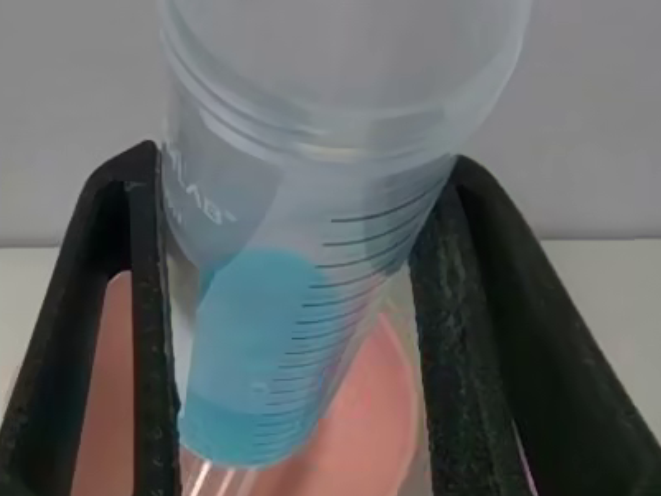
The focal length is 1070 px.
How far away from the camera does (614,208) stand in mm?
500

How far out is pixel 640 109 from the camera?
17.88 inches

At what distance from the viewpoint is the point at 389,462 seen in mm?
377

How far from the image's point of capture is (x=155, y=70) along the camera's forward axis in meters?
0.438

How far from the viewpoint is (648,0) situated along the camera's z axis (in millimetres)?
411

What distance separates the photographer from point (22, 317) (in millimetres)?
507

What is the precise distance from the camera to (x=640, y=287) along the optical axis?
0.496 m

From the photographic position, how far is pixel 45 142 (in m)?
0.473

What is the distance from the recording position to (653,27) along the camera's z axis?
16.55 inches
